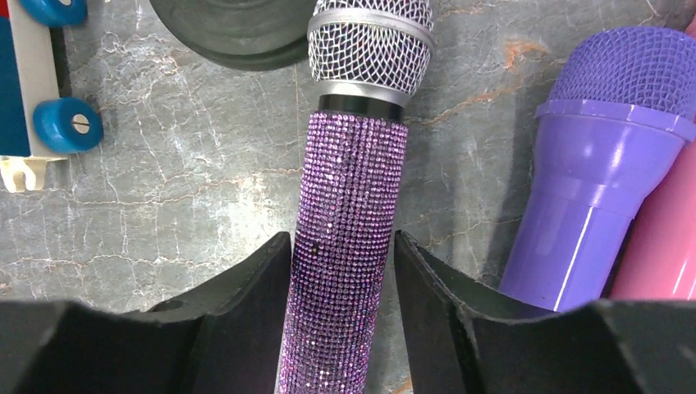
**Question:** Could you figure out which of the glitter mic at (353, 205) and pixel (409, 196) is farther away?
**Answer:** pixel (409, 196)

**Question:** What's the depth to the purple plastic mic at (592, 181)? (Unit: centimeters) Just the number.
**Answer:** 12.3

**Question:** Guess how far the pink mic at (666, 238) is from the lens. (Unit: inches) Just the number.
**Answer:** 5.1

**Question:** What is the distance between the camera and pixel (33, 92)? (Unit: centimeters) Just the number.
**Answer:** 16.8

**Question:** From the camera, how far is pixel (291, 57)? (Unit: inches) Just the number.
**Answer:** 6.6

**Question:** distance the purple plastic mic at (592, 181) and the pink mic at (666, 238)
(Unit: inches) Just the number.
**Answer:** 1.5

